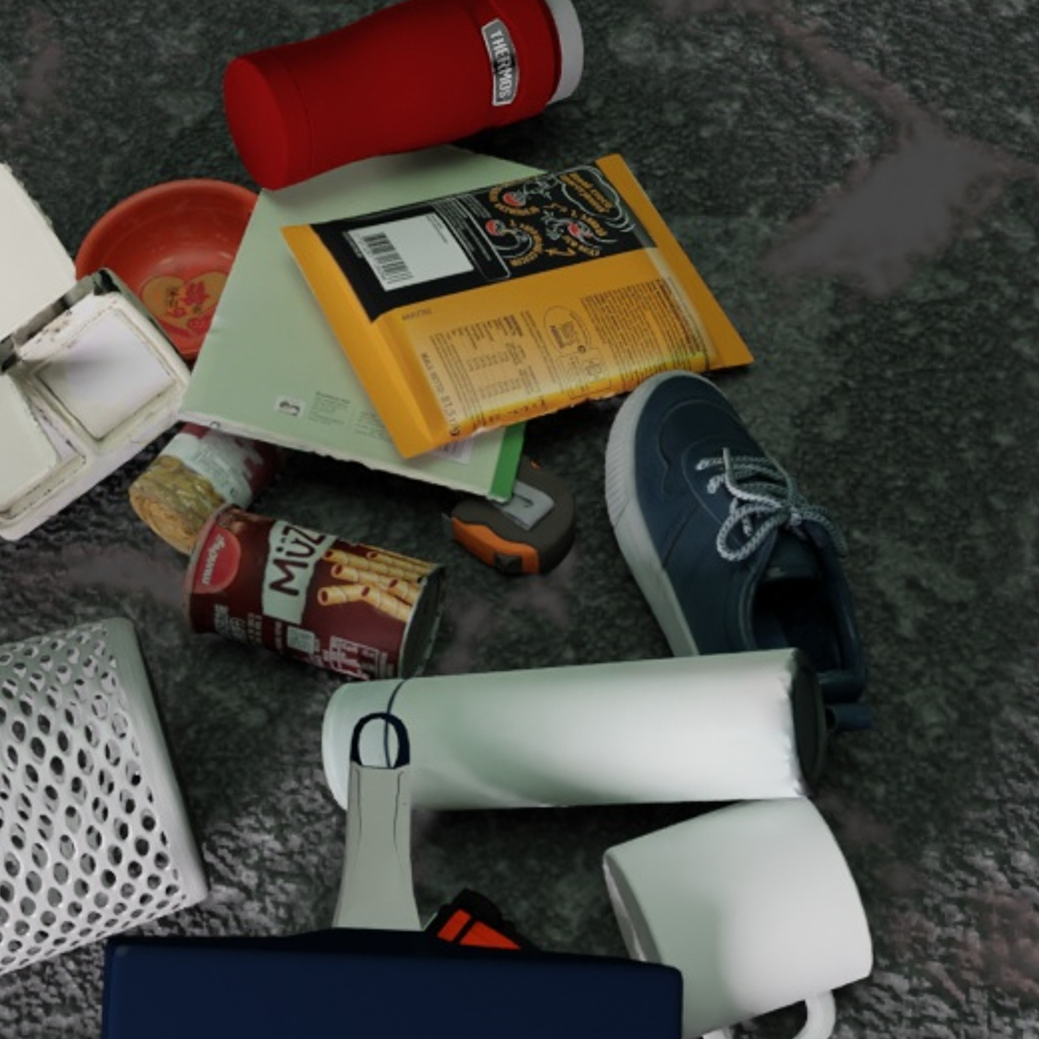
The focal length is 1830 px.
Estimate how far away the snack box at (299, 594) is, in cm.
94.7
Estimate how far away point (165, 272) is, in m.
1.050
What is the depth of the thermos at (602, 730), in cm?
85.6
